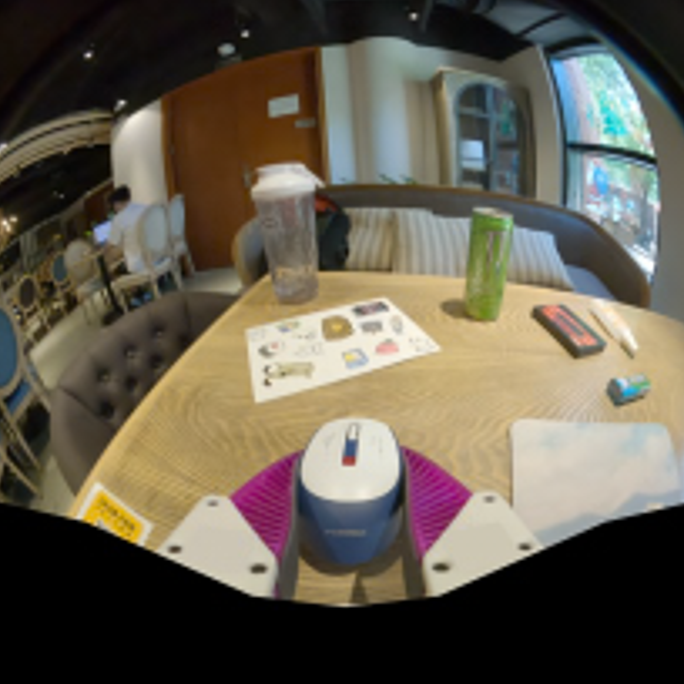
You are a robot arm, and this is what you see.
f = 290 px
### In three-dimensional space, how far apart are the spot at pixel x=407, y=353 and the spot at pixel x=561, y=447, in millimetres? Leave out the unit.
203

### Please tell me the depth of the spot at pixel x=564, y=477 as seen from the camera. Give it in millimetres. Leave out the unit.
169

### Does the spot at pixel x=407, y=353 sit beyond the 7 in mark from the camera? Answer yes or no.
yes

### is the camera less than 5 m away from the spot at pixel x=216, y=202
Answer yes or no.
yes

